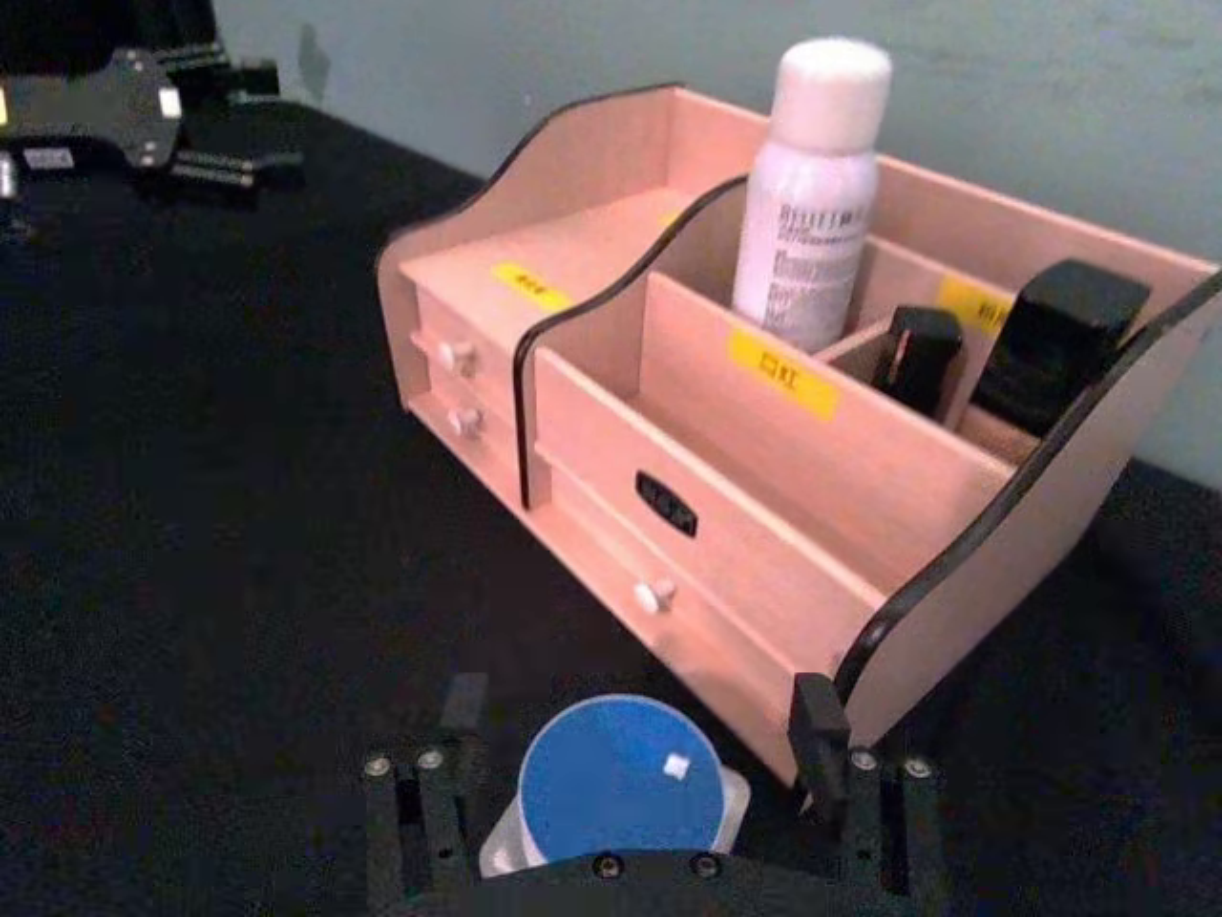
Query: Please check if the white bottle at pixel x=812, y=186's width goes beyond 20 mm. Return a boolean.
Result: true
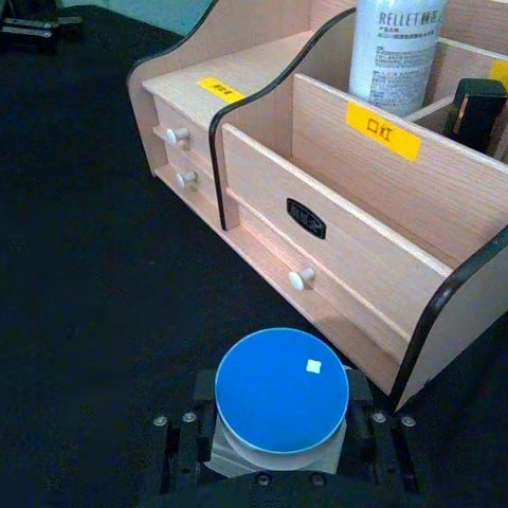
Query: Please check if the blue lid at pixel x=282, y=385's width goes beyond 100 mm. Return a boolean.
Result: false
